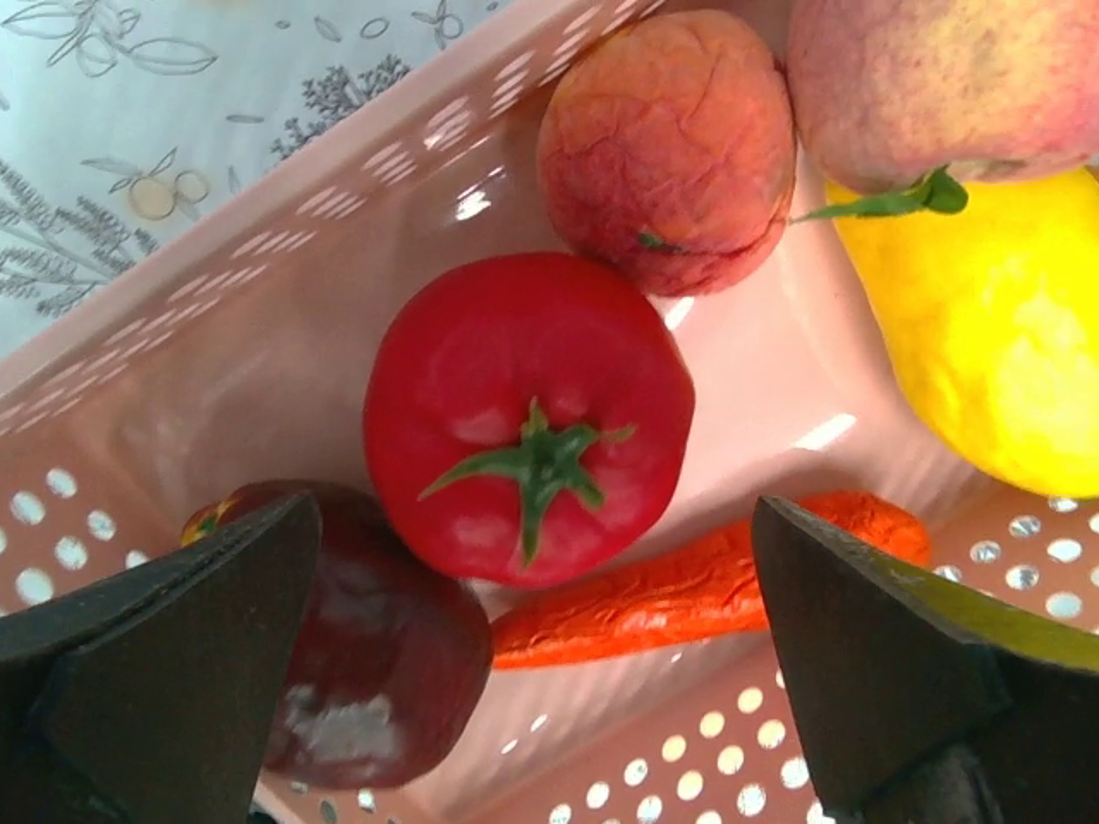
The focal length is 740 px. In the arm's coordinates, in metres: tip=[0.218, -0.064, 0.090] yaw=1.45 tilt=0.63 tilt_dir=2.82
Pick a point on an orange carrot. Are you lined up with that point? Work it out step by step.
Orange carrot: pixel (670, 594)
Going straight down, the gripper lands at: (526, 496)
Offset right in the picture ≈ 0.049 m
Offset up in the picture ≈ -0.050 m
Picture right, in the arm's axes = (cos(yaw), sin(yaw)) = (cos(1.45), sin(1.45)) = (0.121, 0.993)
Picture up, in the arm's axes = (-sin(yaw), cos(yaw)) = (-0.993, 0.121)
Move = offset right · picture right + offset up · picture up = 0.049 · (0.121, 0.993) + (-0.050) · (-0.993, 0.121) = (0.056, 0.043) m
New position = tip + move = (0.218, -0.064) + (0.056, 0.043) = (0.274, -0.021) m
Distance to move = √(0.056² + 0.043²) = 0.071 m
Lined up (within 0.02 m)? 0.071 ≥ 0.02, so no
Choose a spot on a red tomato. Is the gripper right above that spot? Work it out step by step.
Red tomato: pixel (524, 412)
Going straight down, the gripper lands at: (526, 496)
Offset right in the picture ≈ 0.000 m
Offset up in the picture ≈ 0.018 m
Picture right, in the arm's axes = (cos(yaw), sin(yaw)) = (cos(1.45), sin(1.45)) = (0.121, 0.993)
Picture up, in the arm's axes = (-sin(yaw), cos(yaw)) = (-0.993, 0.121)
Move = offset right · picture right + offset up · picture up = 0.000 · (0.121, 0.993) + 0.018 · (-0.993, 0.121) = (-0.018, 0.002) m
New position = tip + move = (0.218, -0.064) + (-0.018, 0.002) = (0.200, -0.062) m
Distance to move = √((-0.018)² + 0.002²) = 0.018 m
Lined up (within 0.02 m)? 0.018 < 0.02, so yes
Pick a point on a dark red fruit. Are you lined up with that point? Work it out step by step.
Dark red fruit: pixel (378, 653)
Going straight down, the gripper lands at: (526, 496)
Offset right in the picture ≈ -0.033 m
Offset up in the picture ≈ -0.040 m
Picture right, in the arm's axes = (cos(yaw), sin(yaw)) = (cos(1.45), sin(1.45)) = (0.121, 0.993)
Picture up, in the arm's axes = (-sin(yaw), cos(yaw)) = (-0.993, 0.121)
Move = offset right · picture right + offset up · picture up = -0.033 · (0.121, 0.993) + (-0.040) · (-0.993, 0.121) = (0.036, -0.038) m
New position = tip + move = (0.218, -0.064) + (0.036, -0.038) = (0.254, -0.102) m
Distance to move = √(0.036² + (-0.038)²) = 0.052 m
Lined up (within 0.02 m)? 0.052 ≥ 0.02, so no
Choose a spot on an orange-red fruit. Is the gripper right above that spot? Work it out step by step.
Orange-red fruit: pixel (665, 146)
Going straight down, the gripper lands at: (526, 496)
Offset right in the picture ≈ 0.030 m
Offset up in the picture ≈ 0.072 m
Picture right, in the arm's axes = (cos(yaw), sin(yaw)) = (cos(1.45), sin(1.45)) = (0.121, 0.993)
Picture up, in the arm's axes = (-sin(yaw), cos(yaw)) = (-0.993, 0.121)
Move = offset right · picture right + offset up · picture up = 0.030 · (0.121, 0.993) + 0.072 · (-0.993, 0.121) = (-0.068, 0.039) m
New position = tip + move = (0.218, -0.064) + (-0.068, 0.039) = (0.150, -0.025) m
Distance to move = √((-0.068)² + 0.039²) = 0.078 m
Lined up (within 0.02 m)? 0.078 ≥ 0.02, so no
